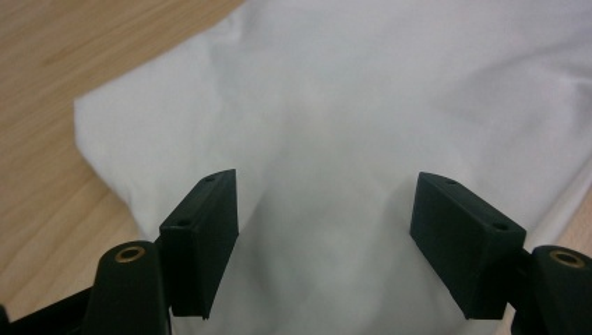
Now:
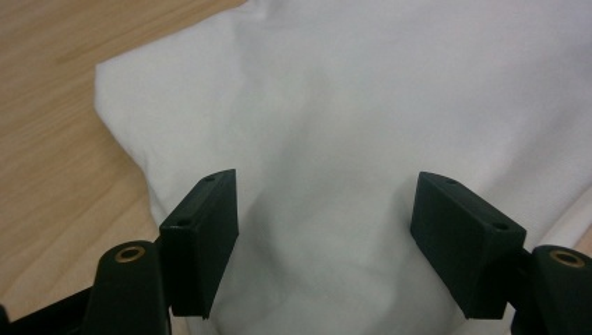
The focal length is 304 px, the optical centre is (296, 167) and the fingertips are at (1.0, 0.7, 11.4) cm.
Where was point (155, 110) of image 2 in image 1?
[126, 103]
